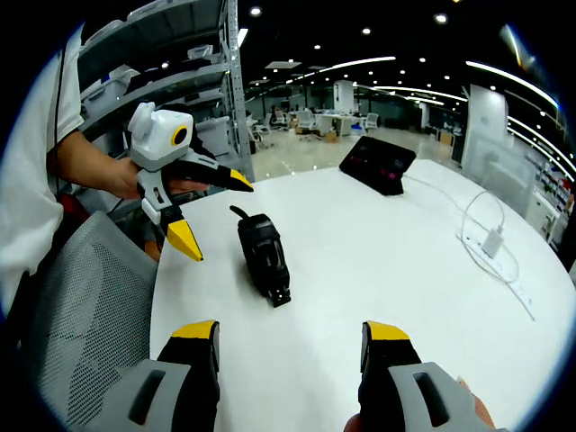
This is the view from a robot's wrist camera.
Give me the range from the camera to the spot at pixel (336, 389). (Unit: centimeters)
Roughly 13.6 cm.
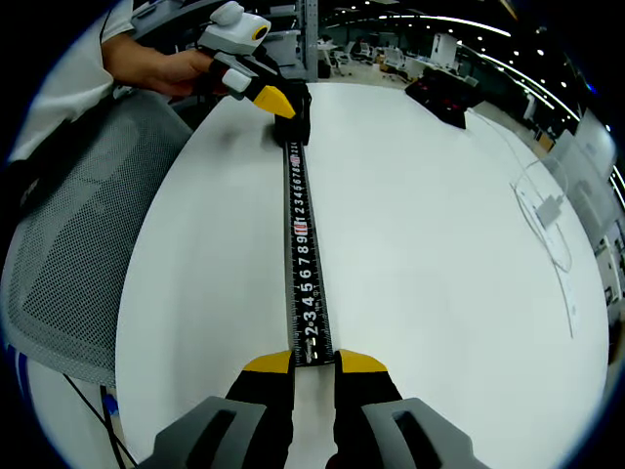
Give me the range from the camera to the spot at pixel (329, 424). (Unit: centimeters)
Roughly 10.2 cm.
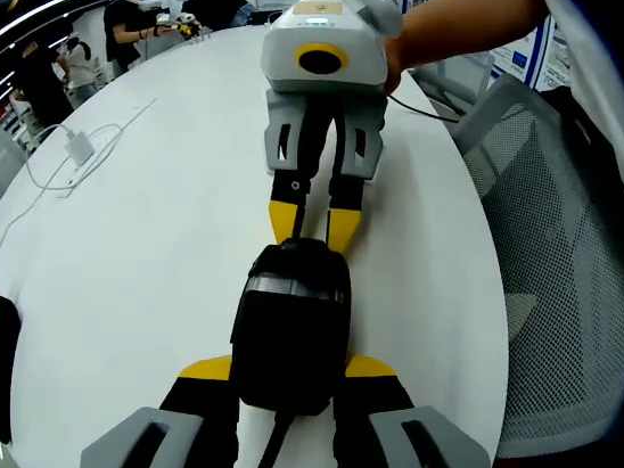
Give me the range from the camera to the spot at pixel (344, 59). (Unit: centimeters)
Roughly 10.4 cm.
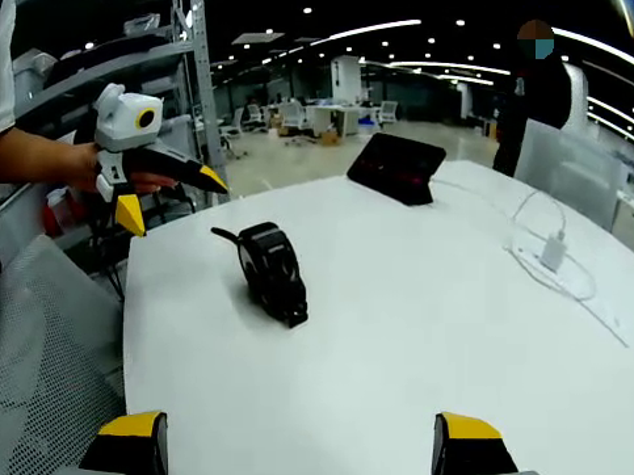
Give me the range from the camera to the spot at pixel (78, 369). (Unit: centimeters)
Roughly 18.4 cm.
